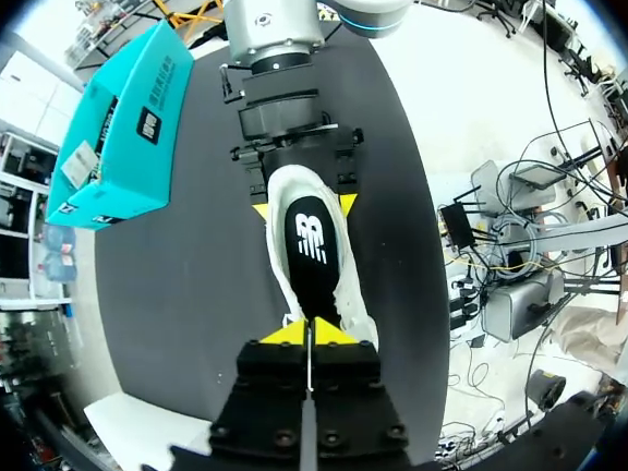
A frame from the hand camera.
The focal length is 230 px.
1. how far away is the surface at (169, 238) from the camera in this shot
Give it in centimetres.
approx. 33.1 cm
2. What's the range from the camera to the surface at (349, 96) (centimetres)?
approx. 32.4 cm
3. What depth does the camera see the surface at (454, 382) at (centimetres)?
approx. 89.4 cm
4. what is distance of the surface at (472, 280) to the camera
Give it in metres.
approx. 0.824 m
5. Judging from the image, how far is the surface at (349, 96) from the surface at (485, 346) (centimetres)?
approx. 135.1 cm
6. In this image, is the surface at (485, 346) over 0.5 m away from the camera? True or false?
true
